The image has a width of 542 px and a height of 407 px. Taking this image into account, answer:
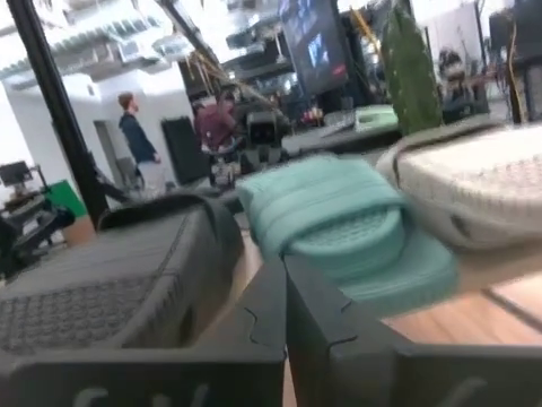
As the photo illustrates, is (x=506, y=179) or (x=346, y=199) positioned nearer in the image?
(x=506, y=179)

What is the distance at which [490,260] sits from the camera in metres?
0.23

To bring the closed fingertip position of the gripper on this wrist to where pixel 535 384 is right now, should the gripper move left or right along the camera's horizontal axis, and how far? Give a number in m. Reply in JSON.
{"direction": "right", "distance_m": 0.022}

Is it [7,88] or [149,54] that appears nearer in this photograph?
[7,88]

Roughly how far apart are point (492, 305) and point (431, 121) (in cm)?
29.6

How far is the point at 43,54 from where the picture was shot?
68.7cm

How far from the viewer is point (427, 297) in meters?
0.18

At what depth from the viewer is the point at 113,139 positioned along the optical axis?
493.2 cm

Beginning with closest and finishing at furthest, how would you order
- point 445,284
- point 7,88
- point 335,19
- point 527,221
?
point 527,221, point 445,284, point 335,19, point 7,88

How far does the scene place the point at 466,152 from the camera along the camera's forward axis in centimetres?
24.3

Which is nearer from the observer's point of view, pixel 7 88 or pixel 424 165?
pixel 424 165

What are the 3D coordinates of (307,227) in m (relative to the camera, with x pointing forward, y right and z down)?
(0.224, 0.022, 0.015)

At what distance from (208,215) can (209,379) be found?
0.854 feet

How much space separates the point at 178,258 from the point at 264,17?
17.459 ft

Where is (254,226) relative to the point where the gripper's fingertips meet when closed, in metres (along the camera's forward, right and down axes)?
(0.161, -0.017, -0.002)

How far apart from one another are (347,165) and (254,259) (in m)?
0.12

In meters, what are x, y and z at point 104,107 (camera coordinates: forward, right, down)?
(4.919, -2.295, -1.313)

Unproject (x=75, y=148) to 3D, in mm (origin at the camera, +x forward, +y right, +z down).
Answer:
(722, -398, -111)

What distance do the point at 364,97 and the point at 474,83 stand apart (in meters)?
4.04

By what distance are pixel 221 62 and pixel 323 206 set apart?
5070 millimetres

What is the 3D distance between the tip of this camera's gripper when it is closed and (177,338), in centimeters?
8.1

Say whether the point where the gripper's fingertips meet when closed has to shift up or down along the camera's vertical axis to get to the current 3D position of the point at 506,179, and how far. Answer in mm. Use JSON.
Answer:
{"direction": "up", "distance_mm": 31}

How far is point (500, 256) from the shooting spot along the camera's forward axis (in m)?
0.23

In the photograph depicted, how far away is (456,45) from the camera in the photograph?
4.49 meters

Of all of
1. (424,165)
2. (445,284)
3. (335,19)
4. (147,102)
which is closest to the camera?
(445,284)

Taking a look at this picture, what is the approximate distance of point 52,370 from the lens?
0.109 ft

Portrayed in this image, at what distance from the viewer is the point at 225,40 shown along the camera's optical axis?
4.92m
